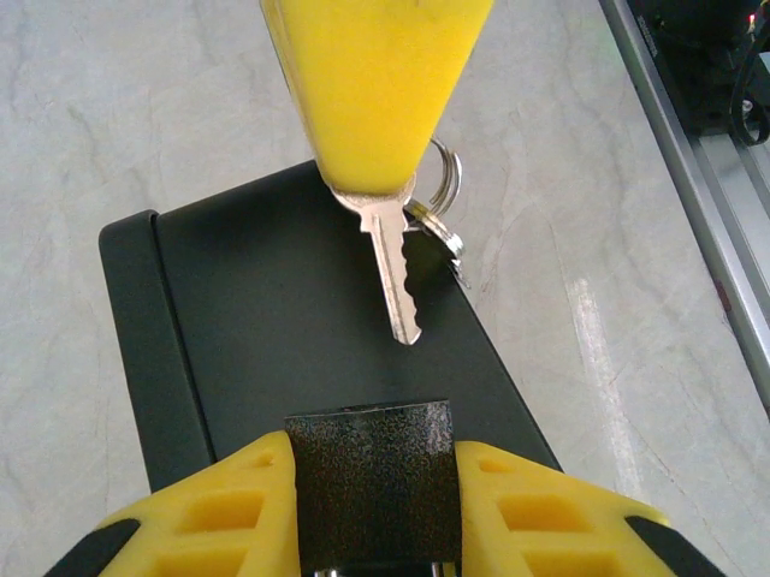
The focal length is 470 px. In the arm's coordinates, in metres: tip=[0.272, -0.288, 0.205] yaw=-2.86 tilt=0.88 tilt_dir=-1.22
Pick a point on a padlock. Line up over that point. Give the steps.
Padlock: pixel (373, 480)
Where the gripper would land: (382, 468)
Gap right in the image ≈ -0.001 m
Gap up in the image ≈ -0.002 m
Image right, in the arm's axes = (cos(yaw), sin(yaw)) = (cos(-2.86), sin(-2.86)) = (-0.961, -0.278)
Image up, in the arm's axes = (-sin(yaw), cos(yaw)) = (0.278, -0.961)
Move = gap right * image right + gap up * image up = -0.001 * (-0.961, -0.278) + (-0.002) * (0.278, -0.961) = (0.000, 0.002) m
Target = tip + move = (0.272, -0.288) + (0.000, 0.002) = (0.272, -0.286) m
Distance to move = sqrt(0.000^2 + 0.002^2) = 0.002 m
Lined up before the move (within 0.02 m)? 0.002 < 0.02, so yes
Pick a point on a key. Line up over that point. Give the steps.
Key: pixel (395, 277)
Where the gripper would land: (382, 468)
Gap right in the image ≈ 0.005 m
Gap up in the image ≈ 0.031 m
Image right, in the arm's axes = (cos(yaw), sin(yaw)) = (cos(-2.86), sin(-2.86)) = (-0.961, -0.278)
Image up, in the arm's axes = (-sin(yaw), cos(yaw)) = (0.278, -0.961)
Move = gap right * image right + gap up * image up = 0.005 * (-0.961, -0.278) + 0.031 * (0.278, -0.961) = (0.004, -0.031) m
Target = tip + move = (0.272, -0.288) + (0.004, -0.031) = (0.276, -0.319) m
Distance to move = sqrt(0.004^2 + (-0.031)^2) = 0.031 m
Lined up before the move (within 0.02 m)? 0.031 >= 0.02, so no
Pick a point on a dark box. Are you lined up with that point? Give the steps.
Dark box: pixel (241, 314)
Where the gripper would land: (382, 468)
Gap right in the image ≈ -0.035 m
Gap up in the image ≈ 0.037 m
Image right, in the arm's axes = (cos(yaw), sin(yaw)) = (cos(-2.86), sin(-2.86)) = (-0.961, -0.278)
Image up, in the arm's axes = (-sin(yaw), cos(yaw)) = (0.278, -0.961)
Move = gap right * image right + gap up * image up = -0.035 * (-0.961, -0.278) + 0.037 * (0.278, -0.961) = (0.044, -0.026) m
Target = tip + move = (0.272, -0.288) + (0.044, -0.026) = (0.316, -0.314) m
Distance to move = sqrt(0.044^2 + (-0.026)^2) = 0.051 m
Lined up (within 0.02 m)? 0.051 >= 0.02, so no
